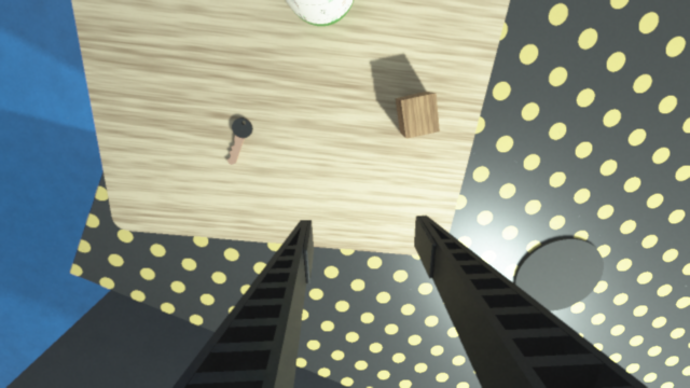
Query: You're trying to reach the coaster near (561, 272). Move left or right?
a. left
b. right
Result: b.
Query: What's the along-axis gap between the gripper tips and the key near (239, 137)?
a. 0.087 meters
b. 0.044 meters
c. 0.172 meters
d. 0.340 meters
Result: c.
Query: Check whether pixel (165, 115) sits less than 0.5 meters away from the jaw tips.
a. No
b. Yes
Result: b.
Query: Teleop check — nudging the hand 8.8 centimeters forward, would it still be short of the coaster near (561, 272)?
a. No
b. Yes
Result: b.
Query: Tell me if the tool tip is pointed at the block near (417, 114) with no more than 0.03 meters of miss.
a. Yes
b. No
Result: b.
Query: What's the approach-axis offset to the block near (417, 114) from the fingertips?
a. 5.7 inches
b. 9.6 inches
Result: a.
